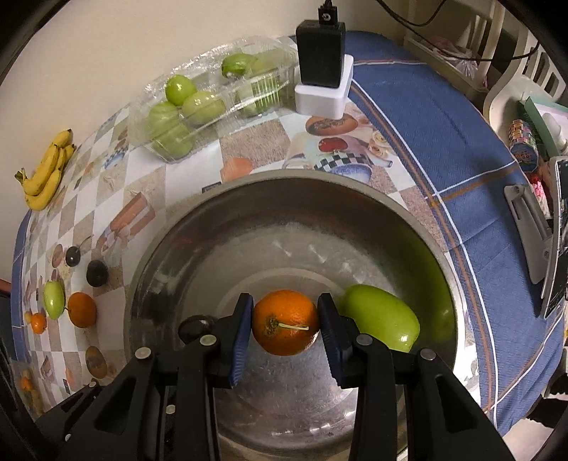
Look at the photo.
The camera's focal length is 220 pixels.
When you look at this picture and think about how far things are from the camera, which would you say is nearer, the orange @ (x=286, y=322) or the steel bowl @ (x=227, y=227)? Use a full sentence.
Of the orange @ (x=286, y=322) and the steel bowl @ (x=227, y=227), nearest the camera position is the orange.
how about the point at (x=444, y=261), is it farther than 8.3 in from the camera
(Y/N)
N
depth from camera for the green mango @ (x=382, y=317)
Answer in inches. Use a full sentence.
The camera is separated from the green mango @ (x=382, y=317) by 4.1 in.
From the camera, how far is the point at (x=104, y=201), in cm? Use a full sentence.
Along the camera's viewing axis, the point at (x=104, y=201) is 21.1 cm out.
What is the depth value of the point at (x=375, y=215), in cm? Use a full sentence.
The point at (x=375, y=215) lies at roughly 13.1 cm from the camera.
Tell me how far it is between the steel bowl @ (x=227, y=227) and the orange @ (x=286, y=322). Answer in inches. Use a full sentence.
The steel bowl @ (x=227, y=227) and the orange @ (x=286, y=322) are 3.4 in apart.
